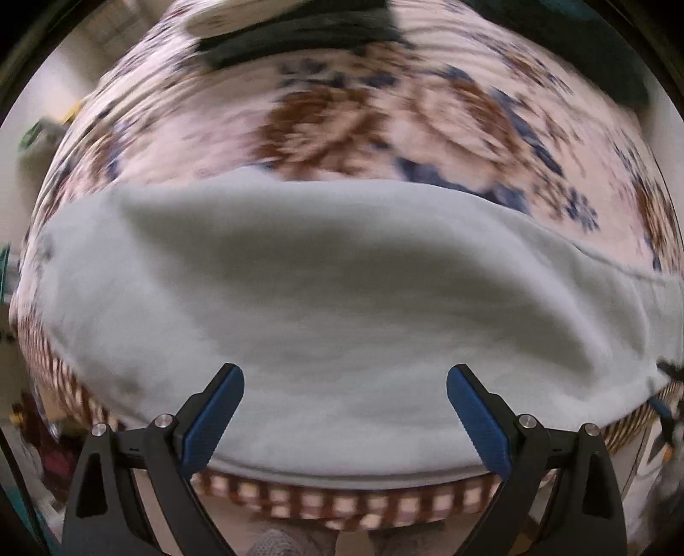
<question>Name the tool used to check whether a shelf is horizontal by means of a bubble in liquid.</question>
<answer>A spirit level</answer>
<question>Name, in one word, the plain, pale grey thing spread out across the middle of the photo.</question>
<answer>Cloth</answer>
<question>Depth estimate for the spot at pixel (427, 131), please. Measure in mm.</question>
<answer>223 mm</answer>
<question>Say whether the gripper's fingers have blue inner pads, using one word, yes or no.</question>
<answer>Yes</answer>
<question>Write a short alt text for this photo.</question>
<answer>Gripper facing pale cloth on floral bedding</answer>
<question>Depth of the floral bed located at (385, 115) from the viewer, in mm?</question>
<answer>230 mm</answer>
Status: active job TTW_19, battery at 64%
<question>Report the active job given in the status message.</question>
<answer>TTW_19</answer>
